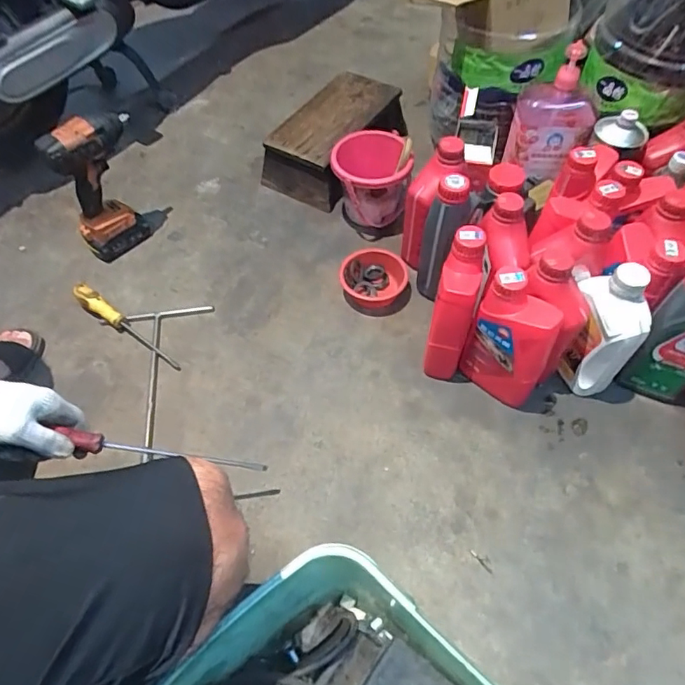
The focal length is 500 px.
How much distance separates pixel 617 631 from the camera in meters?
0.607

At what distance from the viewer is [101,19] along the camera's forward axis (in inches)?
37.61

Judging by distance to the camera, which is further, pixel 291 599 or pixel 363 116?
pixel 363 116

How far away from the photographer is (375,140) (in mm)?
955

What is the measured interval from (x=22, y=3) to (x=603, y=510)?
136.9 centimetres

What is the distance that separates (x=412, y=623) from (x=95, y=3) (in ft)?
3.757

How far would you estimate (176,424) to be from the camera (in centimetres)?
77.9

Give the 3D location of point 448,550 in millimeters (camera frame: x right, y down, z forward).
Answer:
(141, 277, 666)

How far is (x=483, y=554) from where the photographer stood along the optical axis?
66.1cm

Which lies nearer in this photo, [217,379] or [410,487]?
[410,487]

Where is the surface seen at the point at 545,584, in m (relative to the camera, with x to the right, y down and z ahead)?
(0.260, 0.309, 0.640)

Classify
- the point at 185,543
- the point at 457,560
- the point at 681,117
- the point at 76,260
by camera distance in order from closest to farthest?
the point at 185,543
the point at 457,560
the point at 681,117
the point at 76,260

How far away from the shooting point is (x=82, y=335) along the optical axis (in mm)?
880

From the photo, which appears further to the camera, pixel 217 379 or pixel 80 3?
pixel 80 3

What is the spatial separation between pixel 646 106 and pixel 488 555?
79.4 centimetres

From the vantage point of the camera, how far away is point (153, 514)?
35.6 centimetres

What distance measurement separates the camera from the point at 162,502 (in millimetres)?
363

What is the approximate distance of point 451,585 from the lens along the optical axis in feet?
2.108

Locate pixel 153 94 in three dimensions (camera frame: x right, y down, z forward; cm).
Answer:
(-47.2, -61.9, 125.2)

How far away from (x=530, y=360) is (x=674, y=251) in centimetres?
23.2

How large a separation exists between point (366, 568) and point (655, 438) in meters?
0.520

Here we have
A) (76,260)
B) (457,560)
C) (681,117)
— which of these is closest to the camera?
(457,560)

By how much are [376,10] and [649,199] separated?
1071 mm
